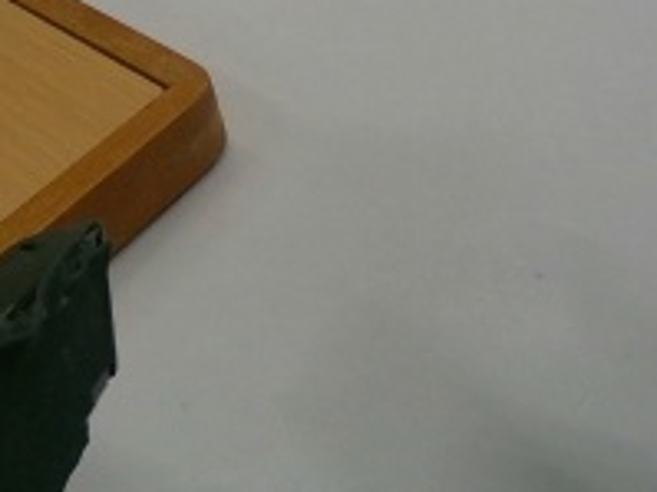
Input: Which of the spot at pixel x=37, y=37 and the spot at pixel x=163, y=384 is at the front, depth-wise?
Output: the spot at pixel x=163, y=384
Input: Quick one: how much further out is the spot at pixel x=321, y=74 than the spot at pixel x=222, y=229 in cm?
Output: about 2.6 cm
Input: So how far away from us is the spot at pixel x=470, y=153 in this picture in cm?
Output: about 16.5 cm
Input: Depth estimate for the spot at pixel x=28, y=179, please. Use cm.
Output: about 14.2 cm
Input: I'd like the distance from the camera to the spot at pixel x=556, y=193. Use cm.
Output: about 15.7 cm
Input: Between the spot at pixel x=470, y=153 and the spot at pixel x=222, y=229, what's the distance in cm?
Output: about 5.9 cm
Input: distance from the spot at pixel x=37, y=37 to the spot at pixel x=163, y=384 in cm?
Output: about 8.9 cm
